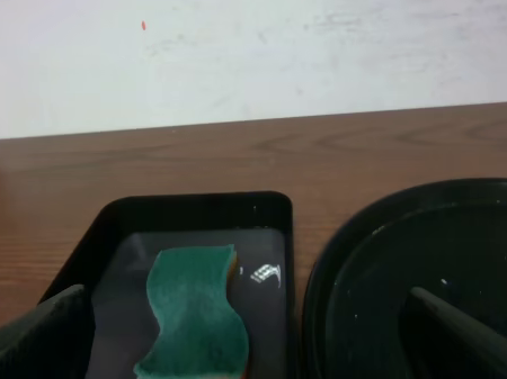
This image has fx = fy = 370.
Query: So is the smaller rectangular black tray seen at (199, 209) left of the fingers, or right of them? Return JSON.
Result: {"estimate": "left"}
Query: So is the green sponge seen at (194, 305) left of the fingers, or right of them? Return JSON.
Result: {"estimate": "left"}
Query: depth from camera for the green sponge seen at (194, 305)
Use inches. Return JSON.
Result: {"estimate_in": 10.3}
